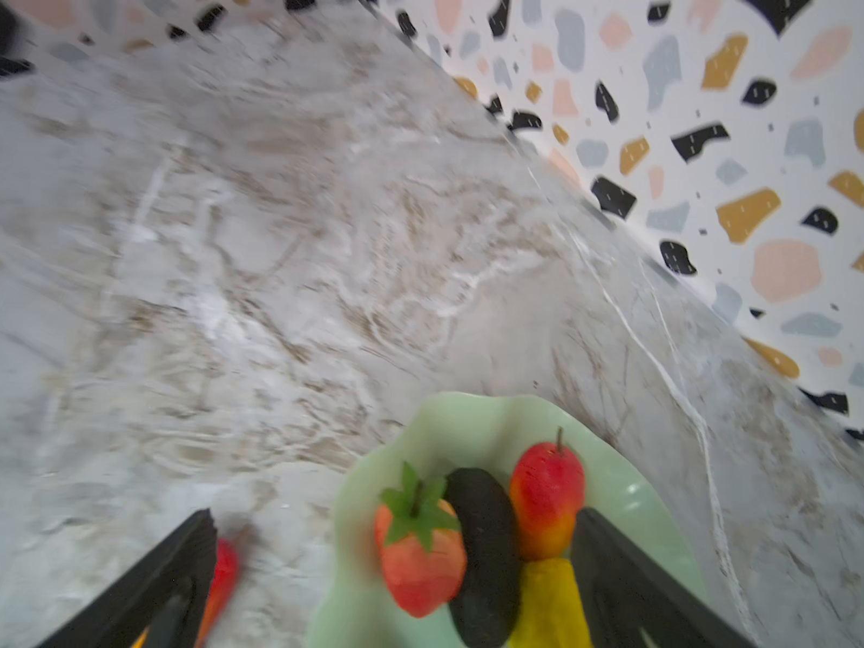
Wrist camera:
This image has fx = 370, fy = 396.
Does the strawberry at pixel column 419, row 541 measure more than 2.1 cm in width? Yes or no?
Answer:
yes
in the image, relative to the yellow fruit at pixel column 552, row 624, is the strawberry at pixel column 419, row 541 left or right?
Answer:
left
